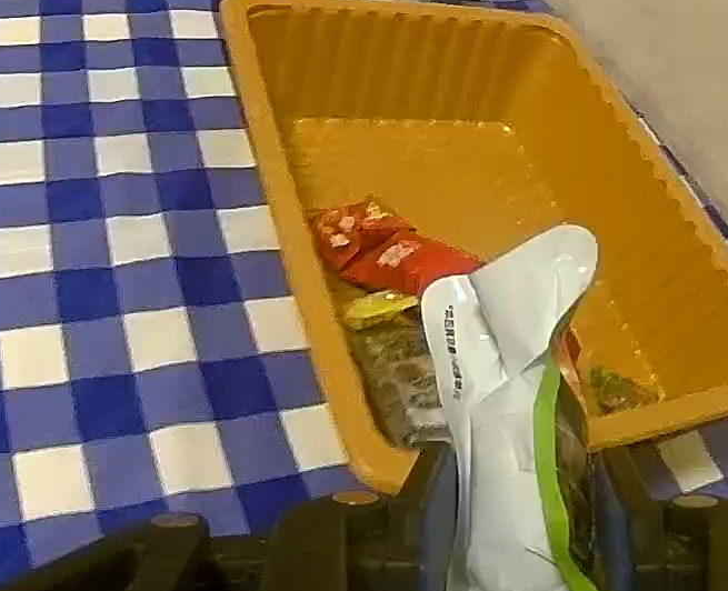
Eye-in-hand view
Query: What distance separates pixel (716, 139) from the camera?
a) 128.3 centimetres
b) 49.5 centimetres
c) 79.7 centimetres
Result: b) 49.5 centimetres
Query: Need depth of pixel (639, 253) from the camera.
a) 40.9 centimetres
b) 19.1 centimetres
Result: a) 40.9 centimetres
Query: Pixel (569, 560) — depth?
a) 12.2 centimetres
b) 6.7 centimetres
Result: a) 12.2 centimetres
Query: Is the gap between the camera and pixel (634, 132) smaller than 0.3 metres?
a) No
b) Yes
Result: a) No
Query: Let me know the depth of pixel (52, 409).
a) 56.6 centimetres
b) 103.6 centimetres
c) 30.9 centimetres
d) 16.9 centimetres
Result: c) 30.9 centimetres
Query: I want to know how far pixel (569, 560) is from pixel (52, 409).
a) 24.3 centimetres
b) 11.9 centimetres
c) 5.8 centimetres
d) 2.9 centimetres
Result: a) 24.3 centimetres
